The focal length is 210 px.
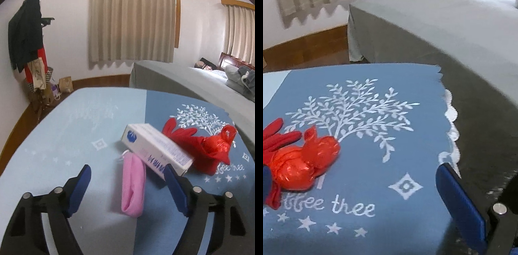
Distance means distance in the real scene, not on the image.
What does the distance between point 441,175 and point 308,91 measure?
320 millimetres

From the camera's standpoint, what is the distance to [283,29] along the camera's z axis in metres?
1.679

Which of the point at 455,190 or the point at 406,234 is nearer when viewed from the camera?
the point at 455,190

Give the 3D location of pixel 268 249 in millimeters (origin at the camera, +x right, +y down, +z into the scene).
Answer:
(-116, 130, 154)

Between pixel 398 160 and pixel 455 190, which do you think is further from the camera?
pixel 398 160

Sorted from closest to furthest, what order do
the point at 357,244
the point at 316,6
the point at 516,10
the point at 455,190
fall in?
the point at 455,190
the point at 357,244
the point at 516,10
the point at 316,6

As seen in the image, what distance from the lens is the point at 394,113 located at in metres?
0.295

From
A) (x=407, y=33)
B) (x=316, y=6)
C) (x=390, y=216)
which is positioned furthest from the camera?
(x=316, y=6)

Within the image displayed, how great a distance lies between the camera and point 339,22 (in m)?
1.881

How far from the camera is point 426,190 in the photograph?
0.673 feet

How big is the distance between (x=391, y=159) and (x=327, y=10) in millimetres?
2023

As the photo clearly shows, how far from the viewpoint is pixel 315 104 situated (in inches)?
12.83

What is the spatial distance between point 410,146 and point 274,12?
6.701 feet

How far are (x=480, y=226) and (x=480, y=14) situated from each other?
107.0 cm

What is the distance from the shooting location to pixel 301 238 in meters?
0.168

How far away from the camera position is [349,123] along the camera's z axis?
285 millimetres

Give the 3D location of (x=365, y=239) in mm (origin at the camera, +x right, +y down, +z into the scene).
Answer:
(-19, 105, 170)

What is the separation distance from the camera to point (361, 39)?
1401 mm

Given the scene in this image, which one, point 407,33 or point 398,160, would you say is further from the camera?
point 407,33

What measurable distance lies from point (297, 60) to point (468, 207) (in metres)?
2.117

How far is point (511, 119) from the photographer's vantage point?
1.373ft

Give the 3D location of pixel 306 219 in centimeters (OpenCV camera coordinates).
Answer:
(-8.3, 9.7, 18.4)

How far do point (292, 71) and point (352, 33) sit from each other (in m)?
1.238
